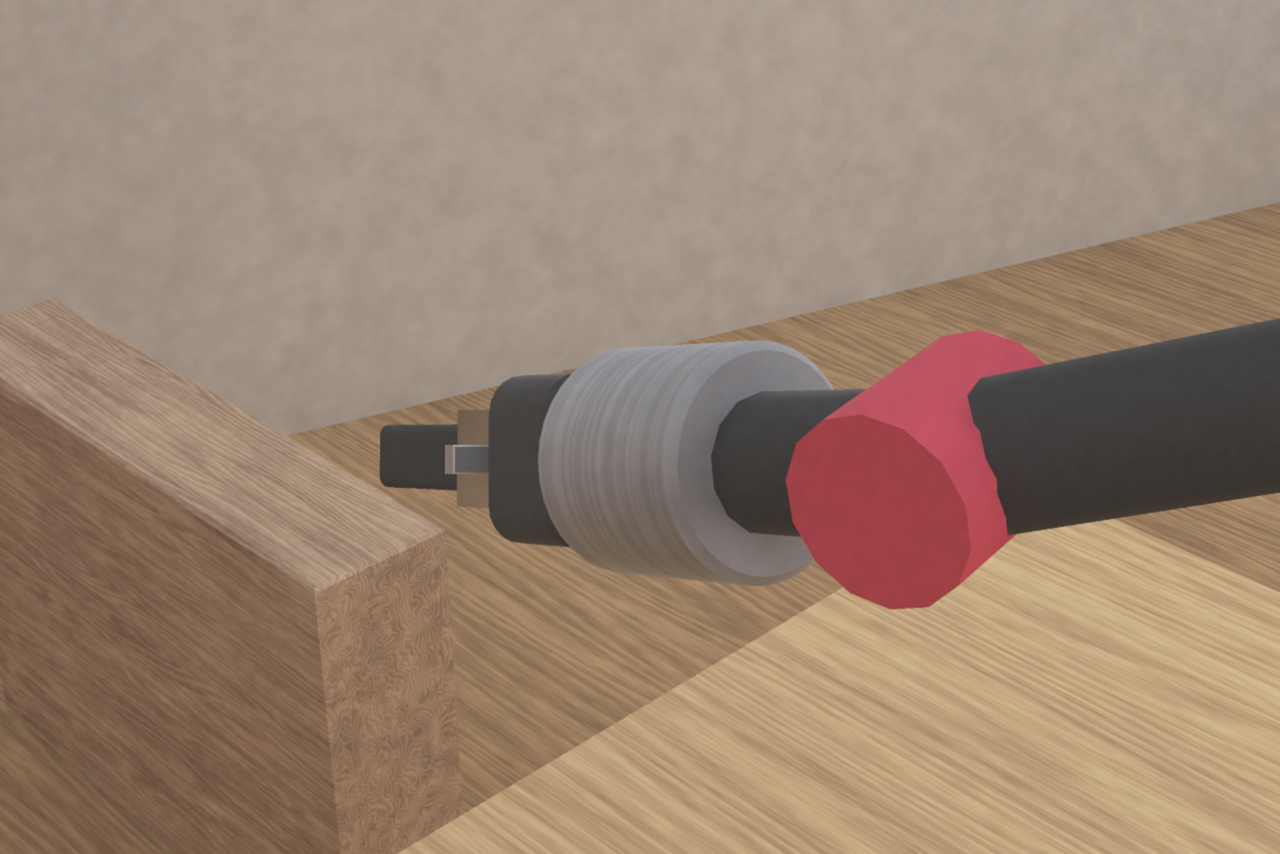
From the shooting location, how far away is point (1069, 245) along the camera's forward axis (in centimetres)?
365.0

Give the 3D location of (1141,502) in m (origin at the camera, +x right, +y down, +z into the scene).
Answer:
(0.124, 0.019, 0.500)

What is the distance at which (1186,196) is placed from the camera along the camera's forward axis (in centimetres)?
373.1

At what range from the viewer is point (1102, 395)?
19.54 inches

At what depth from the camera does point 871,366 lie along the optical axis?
3266mm

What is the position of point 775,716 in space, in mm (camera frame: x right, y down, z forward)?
(77, 165, 1150)

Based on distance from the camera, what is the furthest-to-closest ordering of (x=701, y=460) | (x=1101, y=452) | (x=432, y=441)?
(x=432, y=441) > (x=701, y=460) > (x=1101, y=452)

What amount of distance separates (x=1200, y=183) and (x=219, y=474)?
234.0 centimetres

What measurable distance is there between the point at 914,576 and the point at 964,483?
0.103 ft

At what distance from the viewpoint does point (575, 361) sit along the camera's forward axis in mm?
3262

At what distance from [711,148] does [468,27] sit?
480 millimetres

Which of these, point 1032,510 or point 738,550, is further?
point 738,550

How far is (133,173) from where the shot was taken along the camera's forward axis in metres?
2.78

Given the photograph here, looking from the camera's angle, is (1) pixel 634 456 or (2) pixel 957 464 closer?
(2) pixel 957 464

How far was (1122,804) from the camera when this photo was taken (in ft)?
3.55

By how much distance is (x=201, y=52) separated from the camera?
2.75m

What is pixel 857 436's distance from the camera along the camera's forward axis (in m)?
0.51

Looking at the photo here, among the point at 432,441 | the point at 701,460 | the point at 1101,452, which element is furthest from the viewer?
the point at 432,441

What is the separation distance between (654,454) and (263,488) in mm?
1410

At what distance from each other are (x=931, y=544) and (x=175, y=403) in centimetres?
167.6

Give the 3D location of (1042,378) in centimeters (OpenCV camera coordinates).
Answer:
(10.2, -1.2, 51.0)

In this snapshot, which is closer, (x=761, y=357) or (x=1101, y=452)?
(x=1101, y=452)

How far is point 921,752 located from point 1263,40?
9.339 feet
